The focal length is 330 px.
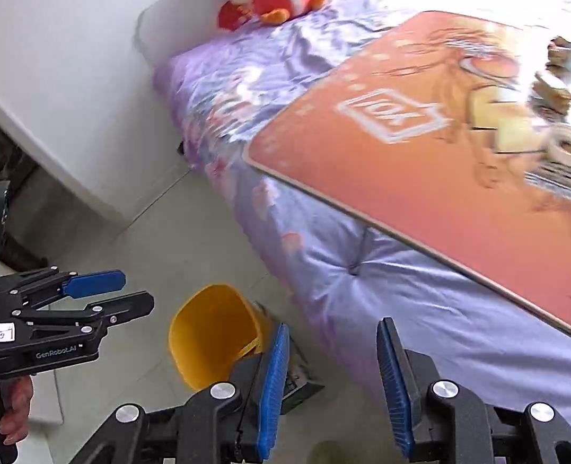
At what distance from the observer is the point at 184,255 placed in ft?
4.25

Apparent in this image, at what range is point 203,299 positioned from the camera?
699 mm

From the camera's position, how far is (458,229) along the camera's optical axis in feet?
0.58

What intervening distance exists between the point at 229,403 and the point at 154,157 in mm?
1541

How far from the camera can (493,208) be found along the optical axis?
0.17 meters

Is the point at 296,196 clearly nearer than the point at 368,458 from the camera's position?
Yes

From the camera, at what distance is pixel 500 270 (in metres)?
0.15

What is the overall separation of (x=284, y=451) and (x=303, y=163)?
84.5 cm

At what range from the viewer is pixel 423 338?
1.198ft

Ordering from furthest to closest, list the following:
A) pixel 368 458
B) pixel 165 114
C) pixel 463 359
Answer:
pixel 165 114
pixel 368 458
pixel 463 359

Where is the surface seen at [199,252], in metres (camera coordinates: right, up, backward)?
(-0.345, -0.077, -1.271)

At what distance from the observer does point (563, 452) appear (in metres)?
0.04

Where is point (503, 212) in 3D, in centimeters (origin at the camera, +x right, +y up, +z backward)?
(13.6, 1.4, -17.1)

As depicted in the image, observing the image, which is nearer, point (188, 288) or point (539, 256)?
point (539, 256)

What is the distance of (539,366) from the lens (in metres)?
0.28

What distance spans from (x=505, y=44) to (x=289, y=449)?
1.01 m

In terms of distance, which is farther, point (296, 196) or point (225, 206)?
point (225, 206)

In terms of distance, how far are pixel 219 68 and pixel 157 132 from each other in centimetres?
56.1

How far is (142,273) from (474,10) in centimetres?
167.4

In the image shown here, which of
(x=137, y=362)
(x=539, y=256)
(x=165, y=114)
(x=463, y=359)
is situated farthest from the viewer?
(x=165, y=114)

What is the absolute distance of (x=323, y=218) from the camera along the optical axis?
0.52 m

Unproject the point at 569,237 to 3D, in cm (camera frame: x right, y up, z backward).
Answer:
(17.4, -0.1, -14.5)

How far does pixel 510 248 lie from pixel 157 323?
125.1 centimetres
